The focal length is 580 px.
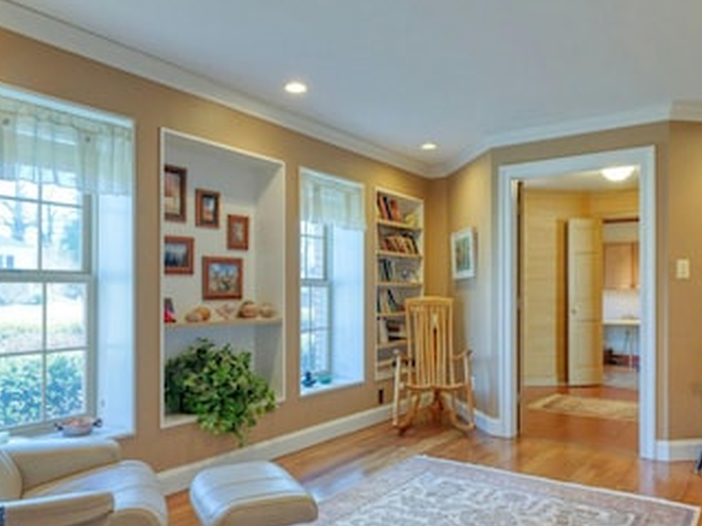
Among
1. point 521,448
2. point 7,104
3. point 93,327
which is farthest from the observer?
point 521,448

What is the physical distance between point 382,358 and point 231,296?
178 cm

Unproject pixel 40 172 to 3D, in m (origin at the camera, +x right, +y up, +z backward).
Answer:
(-1.48, 0.43, -2.85)

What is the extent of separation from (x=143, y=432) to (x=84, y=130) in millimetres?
1617

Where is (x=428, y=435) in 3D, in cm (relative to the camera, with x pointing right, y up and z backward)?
(63, -137, -457)

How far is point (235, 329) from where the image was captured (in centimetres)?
409

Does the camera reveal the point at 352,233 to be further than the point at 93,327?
Yes

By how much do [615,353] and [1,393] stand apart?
25.3 feet

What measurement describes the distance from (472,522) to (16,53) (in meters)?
3.05

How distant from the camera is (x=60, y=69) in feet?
9.41

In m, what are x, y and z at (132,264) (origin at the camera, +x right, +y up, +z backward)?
(-1.15, -0.01, -3.14)

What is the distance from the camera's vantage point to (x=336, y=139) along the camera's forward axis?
4.57 meters

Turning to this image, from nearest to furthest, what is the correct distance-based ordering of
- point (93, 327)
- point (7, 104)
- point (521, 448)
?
point (7, 104) → point (93, 327) → point (521, 448)

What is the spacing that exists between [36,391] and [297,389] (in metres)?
1.71

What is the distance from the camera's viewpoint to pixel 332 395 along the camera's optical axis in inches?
179

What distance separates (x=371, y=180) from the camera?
16.3ft

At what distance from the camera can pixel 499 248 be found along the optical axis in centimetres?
461

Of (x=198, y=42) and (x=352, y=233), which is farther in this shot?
(x=352, y=233)

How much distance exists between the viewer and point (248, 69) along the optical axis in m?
3.34

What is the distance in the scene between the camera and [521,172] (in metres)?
4.54

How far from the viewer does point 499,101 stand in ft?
12.6

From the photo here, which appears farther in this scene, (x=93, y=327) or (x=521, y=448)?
(x=521, y=448)

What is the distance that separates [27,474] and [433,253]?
410cm
